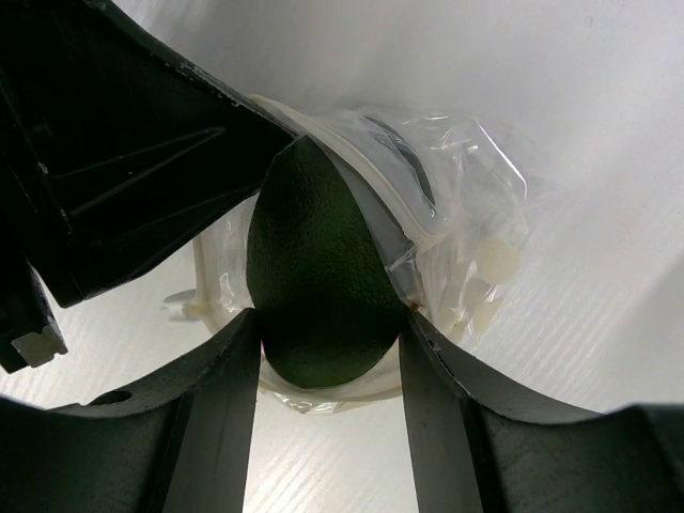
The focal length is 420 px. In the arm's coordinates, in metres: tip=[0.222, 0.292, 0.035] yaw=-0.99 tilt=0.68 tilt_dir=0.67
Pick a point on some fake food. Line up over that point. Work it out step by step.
Fake food: pixel (315, 278)
Spot straight below the gripper: (331, 316)
Gap right in the image ≈ -0.002 m
Gap up in the image ≈ 0.021 m
Image right, in the arm's axes = (cos(yaw), sin(yaw)) = (cos(-0.99), sin(-0.99)) = (0.549, -0.836)
Image up, in the arm's axes = (-sin(yaw), cos(yaw)) = (0.836, 0.549)
Move = gap right × image right + gap up × image up = -0.002 × (0.549, -0.836) + 0.021 × (0.836, 0.549) = (0.016, 0.013) m
Goal = tip + move = (0.222, 0.292) + (0.016, 0.013) = (0.238, 0.305) m
Length of the move = √(0.016² + 0.013²) = 0.021 m
Lined up before moving (within 0.02 m)? 0.021 ≥ 0.02, so no
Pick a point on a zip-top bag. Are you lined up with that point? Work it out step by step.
Zip-top bag: pixel (470, 230)
Spot straight below the gripper: (331, 316)
Gap right in the image ≈ 0.052 m
Gap up in the image ≈ 0.029 m
Image right, in the arm's axes = (cos(yaw), sin(yaw)) = (cos(-0.99), sin(-0.99)) = (0.549, -0.836)
Image up, in the arm's axes = (-sin(yaw), cos(yaw)) = (0.836, 0.549)
Move = gap right × image right + gap up × image up = 0.052 × (0.549, -0.836) + 0.029 × (0.836, 0.549) = (0.053, -0.028) m
Goal = tip + move = (0.222, 0.292) + (0.053, -0.028) = (0.275, 0.264) m
Length of the move = √(0.053² + (-0.028)²) = 0.060 m
Lined up (within 0.02 m)? 0.060 ≥ 0.02, so no
